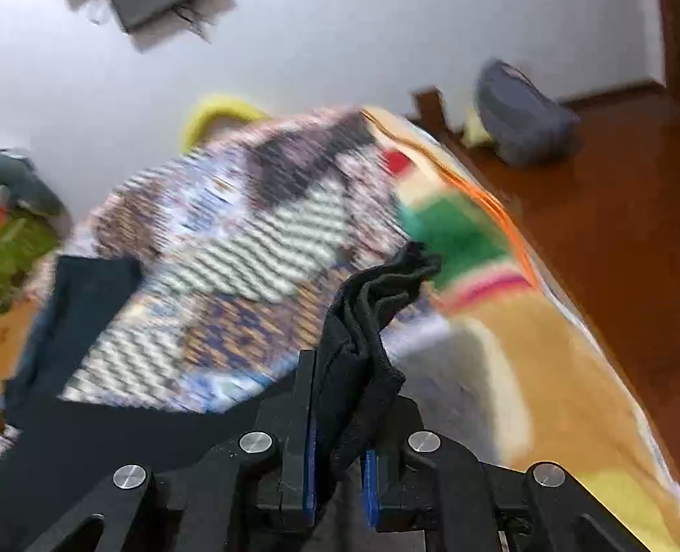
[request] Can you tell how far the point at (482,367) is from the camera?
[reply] 25.4 centimetres
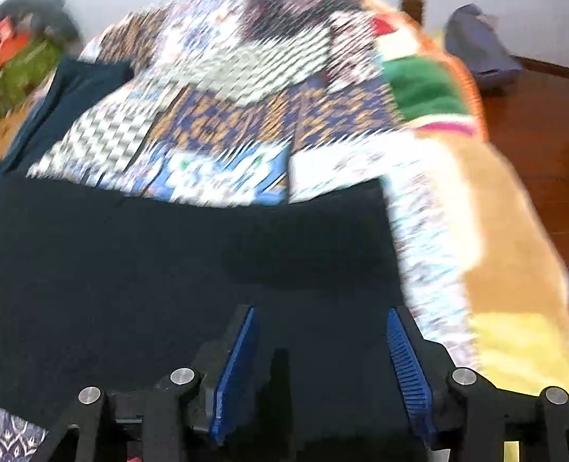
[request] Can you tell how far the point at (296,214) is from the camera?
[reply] 20.7 centimetres
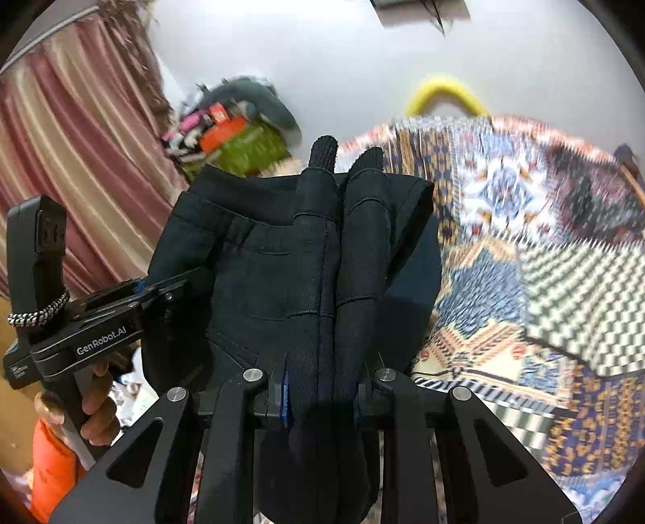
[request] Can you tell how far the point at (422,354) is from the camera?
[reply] 20.6 centimetres
